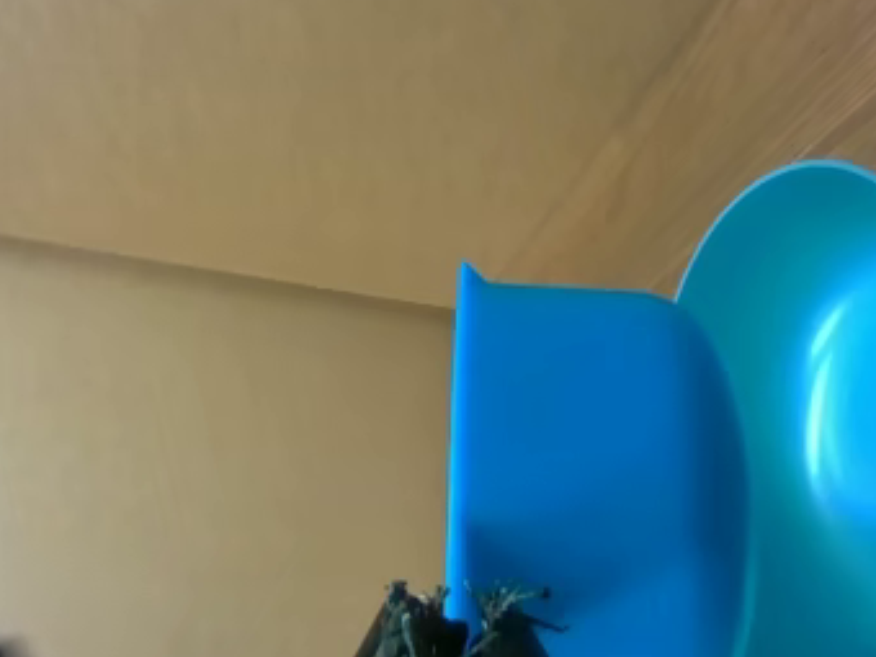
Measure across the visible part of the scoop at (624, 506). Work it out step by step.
Actual size ≈ 3.7 cm
Endpoints: (449, 500), (740, 511)
Size in the image = √((740 − 449)² + (511 − 500)²) = 291 px
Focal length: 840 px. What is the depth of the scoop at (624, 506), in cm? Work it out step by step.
Depth = focal length × actual size / size in the image = 840 × 3.7 / 291 = 10.7 cm
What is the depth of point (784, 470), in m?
0.342
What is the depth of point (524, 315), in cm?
11.3
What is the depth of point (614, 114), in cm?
65.8
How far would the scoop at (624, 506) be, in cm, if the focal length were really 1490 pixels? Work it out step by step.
Depth = focal length × actual size / size in the image = 1490 × 3.7 / 291 = 18.9 cm
